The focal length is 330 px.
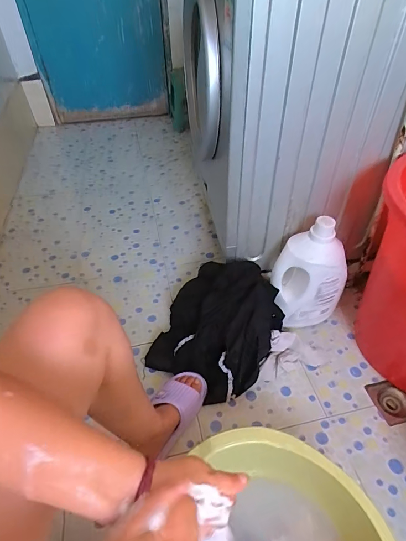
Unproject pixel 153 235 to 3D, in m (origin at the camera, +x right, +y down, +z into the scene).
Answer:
(-0.192, -0.136, 1.292)

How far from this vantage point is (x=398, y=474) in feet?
2.270

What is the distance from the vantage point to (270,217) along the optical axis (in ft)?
2.871

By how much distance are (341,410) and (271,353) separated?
204mm

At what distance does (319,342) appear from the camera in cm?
92.5

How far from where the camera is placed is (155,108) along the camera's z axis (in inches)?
83.87

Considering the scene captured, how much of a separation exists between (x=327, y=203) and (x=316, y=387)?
18.25 inches

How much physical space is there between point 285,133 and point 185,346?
0.561 metres

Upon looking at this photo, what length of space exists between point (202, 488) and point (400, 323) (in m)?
0.620

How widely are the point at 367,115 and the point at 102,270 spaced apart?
2.945 feet

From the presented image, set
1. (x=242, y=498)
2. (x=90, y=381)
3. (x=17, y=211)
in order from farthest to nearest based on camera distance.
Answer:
(x=17, y=211) > (x=242, y=498) > (x=90, y=381)

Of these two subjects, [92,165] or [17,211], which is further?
[92,165]

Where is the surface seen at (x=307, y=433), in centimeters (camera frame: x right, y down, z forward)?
(24.0, 37.4, 76.0)

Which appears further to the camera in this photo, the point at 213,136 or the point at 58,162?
the point at 58,162

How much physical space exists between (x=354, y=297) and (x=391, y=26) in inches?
26.85

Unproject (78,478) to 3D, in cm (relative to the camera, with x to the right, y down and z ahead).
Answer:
(-10.7, 17.9, 28.6)

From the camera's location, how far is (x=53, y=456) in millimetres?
284

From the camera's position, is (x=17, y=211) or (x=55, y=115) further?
(x=55, y=115)

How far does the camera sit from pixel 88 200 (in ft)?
4.984

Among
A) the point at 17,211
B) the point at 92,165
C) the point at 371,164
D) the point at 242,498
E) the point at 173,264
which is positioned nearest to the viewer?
the point at 242,498

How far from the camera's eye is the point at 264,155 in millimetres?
786

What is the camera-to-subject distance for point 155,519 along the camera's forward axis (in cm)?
26.0

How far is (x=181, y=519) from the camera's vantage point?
0.260 meters
